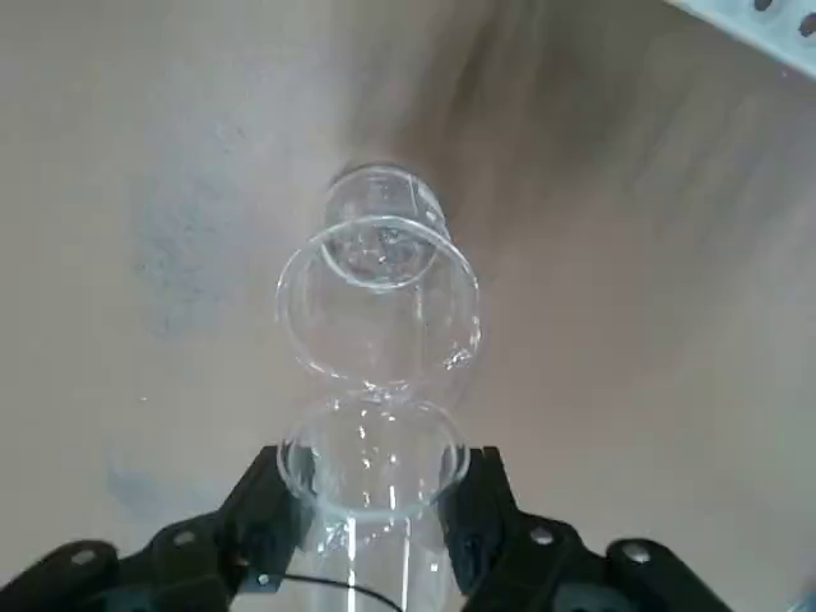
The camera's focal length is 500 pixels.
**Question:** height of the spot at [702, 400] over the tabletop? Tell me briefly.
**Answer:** It's 0.0 centimetres up.

